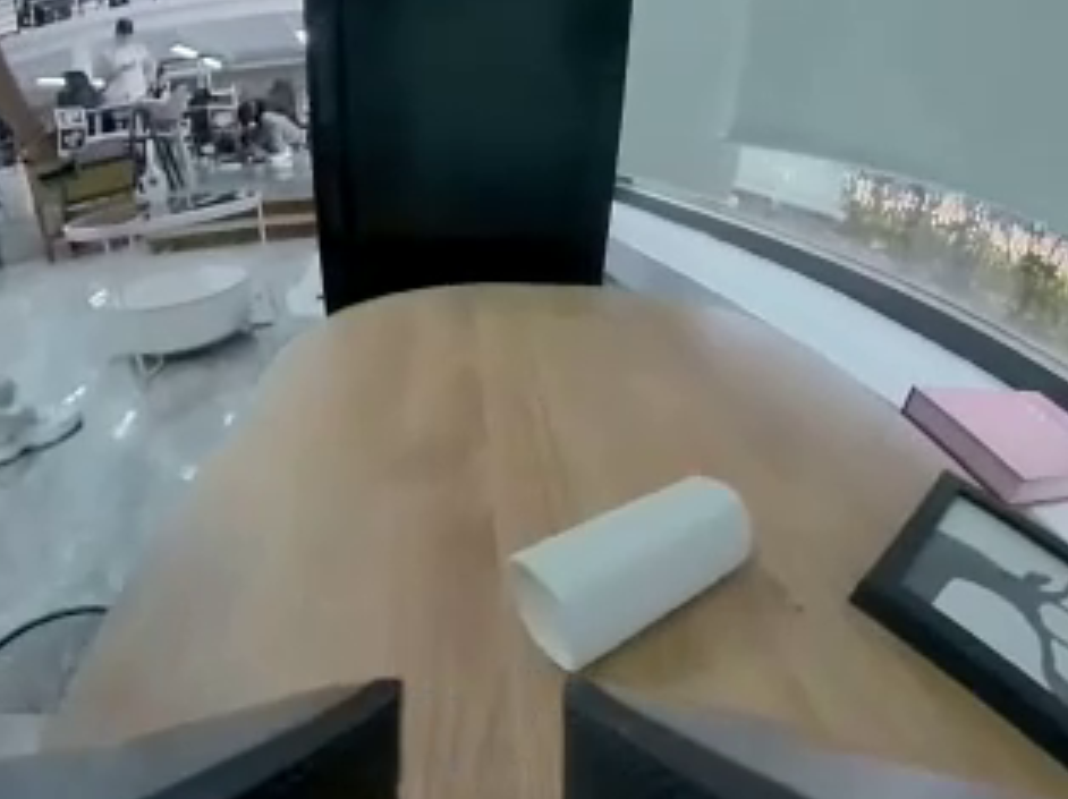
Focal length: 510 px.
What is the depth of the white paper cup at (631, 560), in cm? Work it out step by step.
True size: about 4.8 cm
Edge pixels: (606, 510), (661, 620)
Size in the image = sqrt((661 - 606)^2 + (620 - 510)^2) = 123 px
Distance from the camera = focal length * true size / size in the image = 510 * 4.8 / 123 = 19.9 cm
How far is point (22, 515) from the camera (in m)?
0.872
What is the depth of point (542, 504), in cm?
25.6
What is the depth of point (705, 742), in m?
0.073
